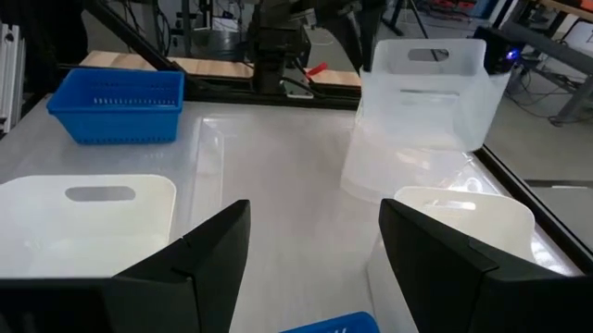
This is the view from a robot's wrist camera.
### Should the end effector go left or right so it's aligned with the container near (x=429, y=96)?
Right.

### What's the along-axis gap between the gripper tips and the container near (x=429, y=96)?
~0.217 metres.

